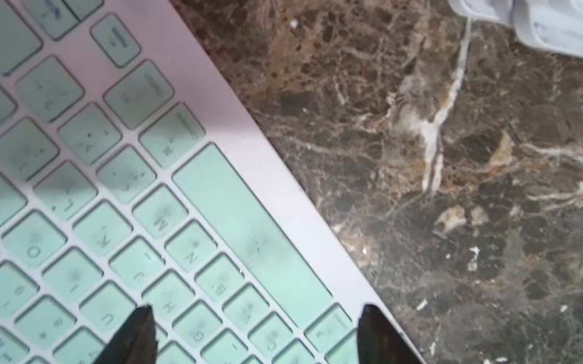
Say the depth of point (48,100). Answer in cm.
11.1
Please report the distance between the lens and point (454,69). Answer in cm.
15.6
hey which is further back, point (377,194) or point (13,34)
point (377,194)
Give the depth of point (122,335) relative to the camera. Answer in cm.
8.6
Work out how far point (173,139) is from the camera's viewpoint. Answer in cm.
12.7
